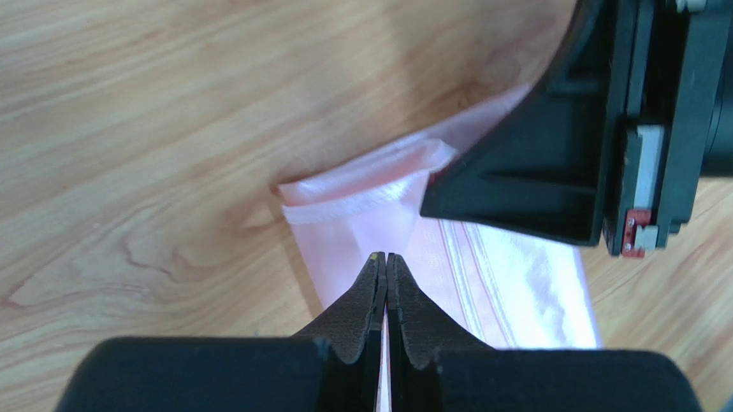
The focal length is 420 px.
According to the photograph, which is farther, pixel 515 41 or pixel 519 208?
pixel 515 41

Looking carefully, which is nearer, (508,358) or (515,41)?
(508,358)

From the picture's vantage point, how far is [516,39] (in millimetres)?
226

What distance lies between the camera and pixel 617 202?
144 millimetres

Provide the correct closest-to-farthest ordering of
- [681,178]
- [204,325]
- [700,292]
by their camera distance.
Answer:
[681,178] → [204,325] → [700,292]

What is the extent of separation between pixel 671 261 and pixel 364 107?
0.27 meters

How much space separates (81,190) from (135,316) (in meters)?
0.05

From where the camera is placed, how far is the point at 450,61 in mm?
212

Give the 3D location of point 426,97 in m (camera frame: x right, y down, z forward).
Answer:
(0.030, -0.055, 0.209)

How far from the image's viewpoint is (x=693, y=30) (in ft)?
0.37

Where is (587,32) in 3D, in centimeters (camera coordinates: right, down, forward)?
(7.5, -5.9, 13.7)

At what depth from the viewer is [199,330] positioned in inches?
7.12

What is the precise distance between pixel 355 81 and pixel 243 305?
0.375 feet

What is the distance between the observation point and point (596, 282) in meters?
0.27

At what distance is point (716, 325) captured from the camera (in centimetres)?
33.6

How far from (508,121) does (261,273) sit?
0.409 ft

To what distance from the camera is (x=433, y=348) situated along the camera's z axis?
0.07 meters

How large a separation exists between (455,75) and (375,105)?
4.8cm

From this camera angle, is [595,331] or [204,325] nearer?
[204,325]

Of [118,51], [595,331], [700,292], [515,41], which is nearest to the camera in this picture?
[118,51]

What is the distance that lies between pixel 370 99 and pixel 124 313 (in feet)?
0.46

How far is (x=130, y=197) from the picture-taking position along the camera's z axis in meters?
0.17

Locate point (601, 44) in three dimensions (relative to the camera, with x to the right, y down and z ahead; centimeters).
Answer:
(8.2, -5.6, 14.0)
